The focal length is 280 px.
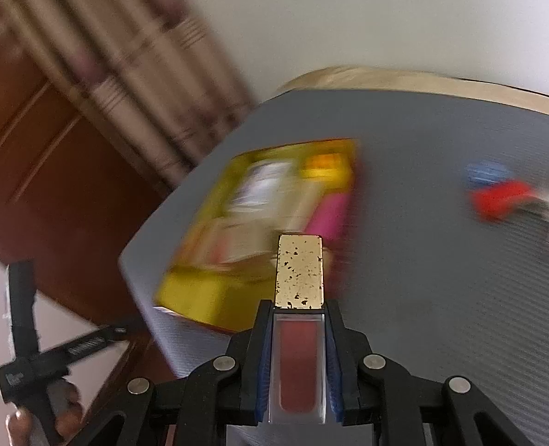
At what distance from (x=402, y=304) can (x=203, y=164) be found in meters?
0.460

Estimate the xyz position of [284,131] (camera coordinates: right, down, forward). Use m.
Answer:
(0.017, -0.162, 0.483)

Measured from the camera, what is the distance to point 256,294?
0.943 feet

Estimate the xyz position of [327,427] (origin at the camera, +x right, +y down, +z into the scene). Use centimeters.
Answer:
(3.9, 16.1, 17.7)

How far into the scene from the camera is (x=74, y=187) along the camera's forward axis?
733 mm

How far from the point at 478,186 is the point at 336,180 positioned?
160mm

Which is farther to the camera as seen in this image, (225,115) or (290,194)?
(225,115)

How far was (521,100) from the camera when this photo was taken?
10.77 inches

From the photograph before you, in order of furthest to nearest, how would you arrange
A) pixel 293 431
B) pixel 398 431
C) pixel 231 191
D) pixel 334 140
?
pixel 231 191 > pixel 334 140 > pixel 293 431 > pixel 398 431

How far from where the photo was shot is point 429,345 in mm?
182

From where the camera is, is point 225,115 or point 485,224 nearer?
point 485,224

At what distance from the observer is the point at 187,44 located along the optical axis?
26.68 inches

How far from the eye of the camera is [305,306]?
4.06 inches

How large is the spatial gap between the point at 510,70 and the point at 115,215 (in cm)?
110.0

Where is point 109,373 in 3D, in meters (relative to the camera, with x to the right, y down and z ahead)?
(-0.808, 0.700, 1.045)

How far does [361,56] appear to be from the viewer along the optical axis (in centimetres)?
48.9

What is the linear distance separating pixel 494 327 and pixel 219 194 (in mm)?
336

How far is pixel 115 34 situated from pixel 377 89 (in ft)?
2.251

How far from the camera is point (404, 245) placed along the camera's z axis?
0.247 m

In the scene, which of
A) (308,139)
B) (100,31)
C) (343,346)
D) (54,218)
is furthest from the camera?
(54,218)

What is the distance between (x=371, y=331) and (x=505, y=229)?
16.2 centimetres

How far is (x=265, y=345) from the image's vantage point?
87 millimetres

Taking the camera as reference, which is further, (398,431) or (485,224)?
(485,224)
